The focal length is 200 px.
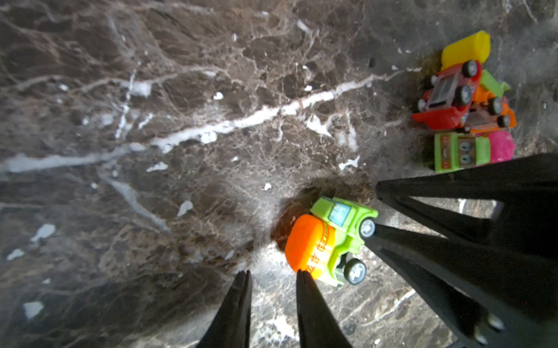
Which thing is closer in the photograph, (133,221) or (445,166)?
(133,221)

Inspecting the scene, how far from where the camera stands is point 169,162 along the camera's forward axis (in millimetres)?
97

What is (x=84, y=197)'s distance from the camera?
0.086 metres

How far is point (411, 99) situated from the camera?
155 millimetres

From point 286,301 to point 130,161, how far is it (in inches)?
4.61

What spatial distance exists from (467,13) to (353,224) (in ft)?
0.704

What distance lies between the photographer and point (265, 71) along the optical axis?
0.365 ft

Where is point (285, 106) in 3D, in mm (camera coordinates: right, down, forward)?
(7, -35, 117)

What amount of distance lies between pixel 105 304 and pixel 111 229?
3.3cm

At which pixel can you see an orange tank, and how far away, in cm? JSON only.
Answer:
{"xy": [329, 238], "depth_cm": 10.5}

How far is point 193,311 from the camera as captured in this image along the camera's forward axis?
10.6 cm

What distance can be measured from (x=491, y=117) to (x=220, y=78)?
8.18 inches

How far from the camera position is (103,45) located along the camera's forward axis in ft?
0.279

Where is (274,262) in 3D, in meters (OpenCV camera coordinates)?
(0.000, 0.054, 0.121)

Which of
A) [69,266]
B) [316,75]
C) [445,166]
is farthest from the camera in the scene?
[445,166]

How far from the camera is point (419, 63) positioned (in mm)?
156

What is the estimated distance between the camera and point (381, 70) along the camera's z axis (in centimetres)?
14.2

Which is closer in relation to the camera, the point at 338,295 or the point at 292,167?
the point at 292,167
